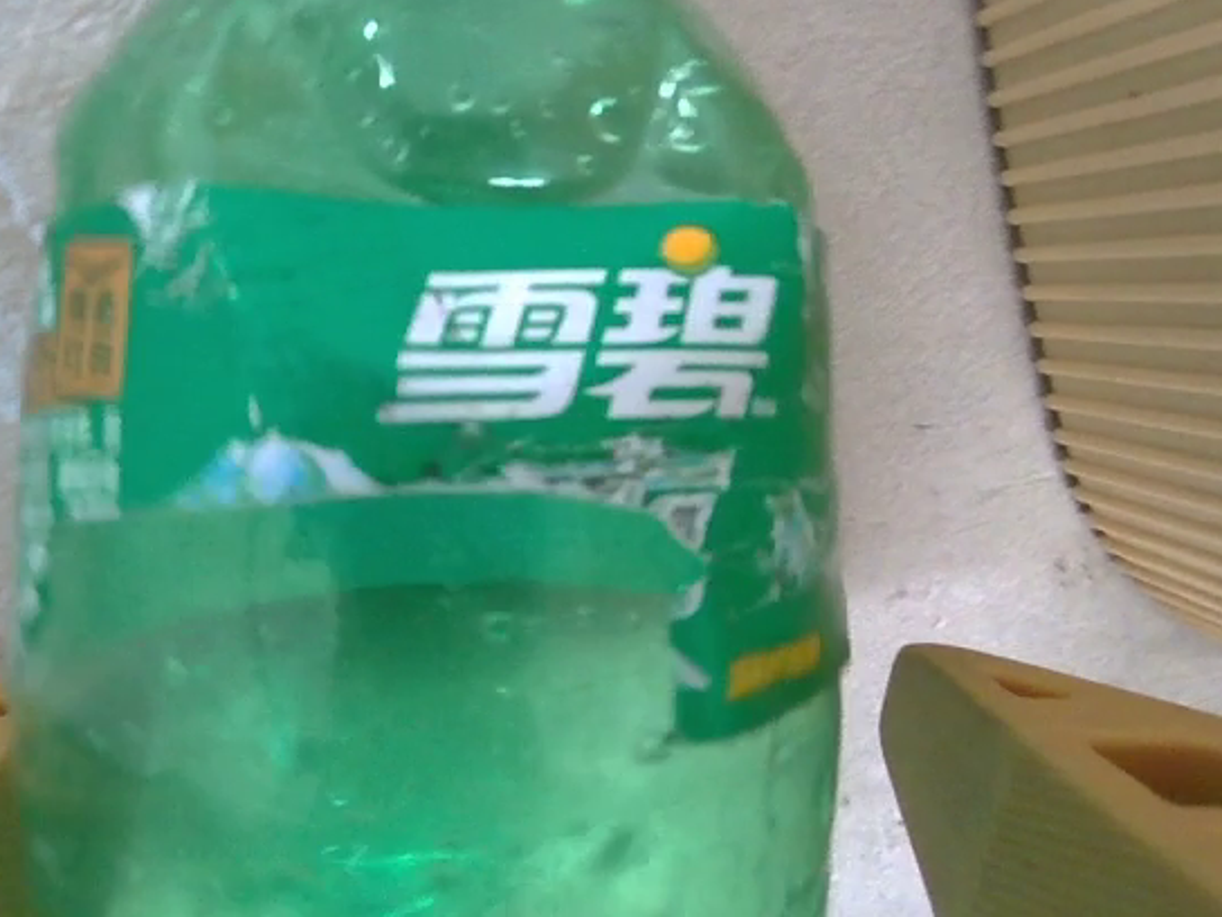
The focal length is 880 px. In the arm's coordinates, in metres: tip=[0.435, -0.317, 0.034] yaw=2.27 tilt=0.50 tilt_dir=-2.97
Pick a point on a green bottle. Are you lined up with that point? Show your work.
Green bottle: at (441, 515)
Spot straight below the gripper: (503, 691)
Offset right in the picture ≈ -0.014 m
Offset up in the picture ≈ 0.026 m
Picture right, in the arm's axes = (cos(yaw), sin(yaw)) = (cos(2.27), sin(2.27)) = (-0.644, 0.765)
Picture up, in the arm's axes = (-sin(yaw), cos(yaw)) = (-0.765, -0.644)
Move = offset right × picture right + offset up × picture up = -0.014 × (-0.644, 0.765) + 0.026 × (-0.765, -0.644) = (-0.011, -0.027) m
New position = tip + move = (0.435, -0.317) + (-0.011, -0.027) = (0.424, -0.344) m
Length of the move = √((-0.011)² + (-0.027)²) = 0.029 m
Lined up (within 0.02 m)? 0.029 ≥ 0.02, so no
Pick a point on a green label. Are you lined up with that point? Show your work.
Green label: at (463, 389)
Spot straight below the gripper: (503, 691)
Offset right in the picture ≈ -0.012 m
Offset up in the picture ≈ 0.034 m
Picture right, in the arm's axes = (cos(yaw), sin(yaw)) = (cos(2.27), sin(2.27)) = (-0.644, 0.765)
Picture up, in the arm's axes = (-sin(yaw), cos(yaw)) = (-0.765, -0.644)
Move = offset right × picture right + offset up × picture up = -0.012 × (-0.644, 0.765) + 0.034 × (-0.765, -0.644) = (-0.018, -0.031) m
New position = tip + move = (0.435, -0.317) + (-0.018, -0.031) = (0.417, -0.348) m
Length of the move = √((-0.018)² + (-0.031)²) = 0.036 m
Lined up (within 0.02 m)? 0.036 ≥ 0.02, so no
